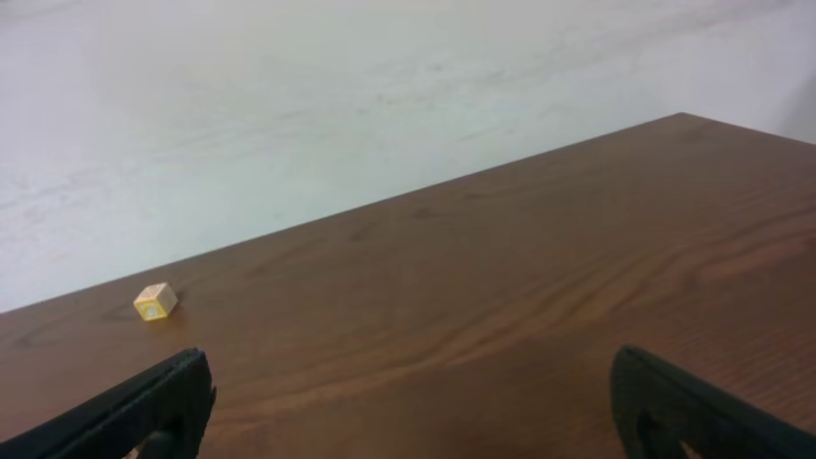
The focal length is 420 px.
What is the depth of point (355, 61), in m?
0.554
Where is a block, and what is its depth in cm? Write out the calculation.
Position in the image: (157, 300)
Edge pixels: (146, 286), (164, 316)
Size in pixels = sqrt((164 - 146)^2 + (316 - 286)^2) = 35 px
Real size ≈ 4.3 cm
Distance = focal length * real size / size in pixels = 420 * 4.3 / 35 = 51.6 cm
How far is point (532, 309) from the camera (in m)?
0.358
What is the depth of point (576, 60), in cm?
59.1
